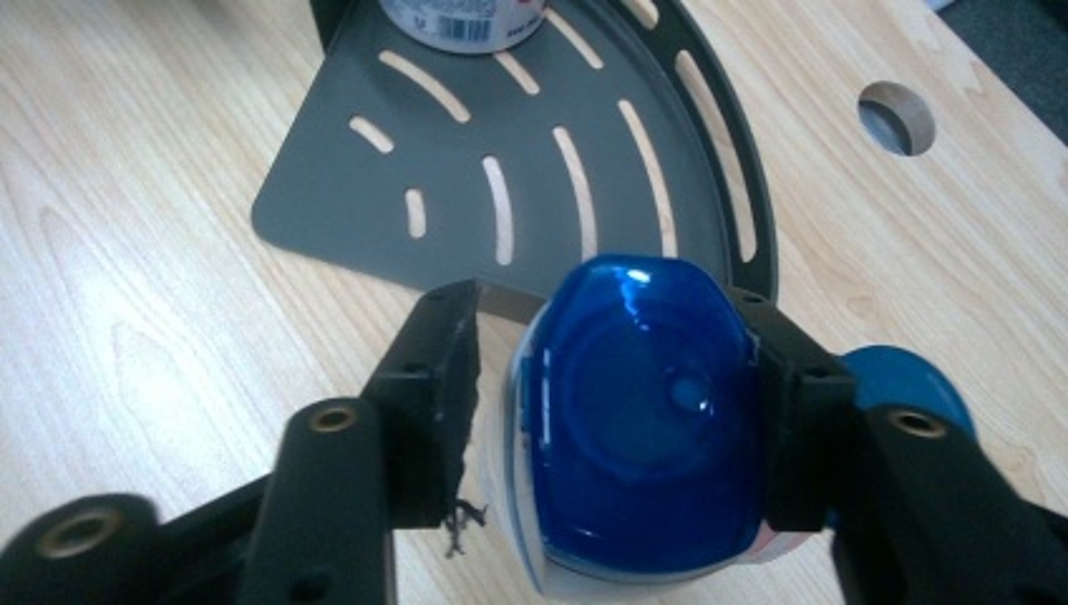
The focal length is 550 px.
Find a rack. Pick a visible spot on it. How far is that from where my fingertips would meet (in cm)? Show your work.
Where the fingertips would meet: pixel (576, 333), depth: about 11.2 cm
Rack: pixel (555, 190), depth: about 26.6 cm
Forward = object depth - fingertip depth = 26.6 - 11.2 = 15.4 cm
Right of the fingertips: about 0.2 cm
Down from the fingertips: about -6.0 cm
Distance = sqrt(forward^2 + right^2 + down^2) = sqrt(15.4^2 + 0.2^2 + (-6.0)^2) = 16.5 cm
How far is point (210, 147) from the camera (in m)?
0.245
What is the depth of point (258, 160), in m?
0.247
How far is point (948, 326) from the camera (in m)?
0.281
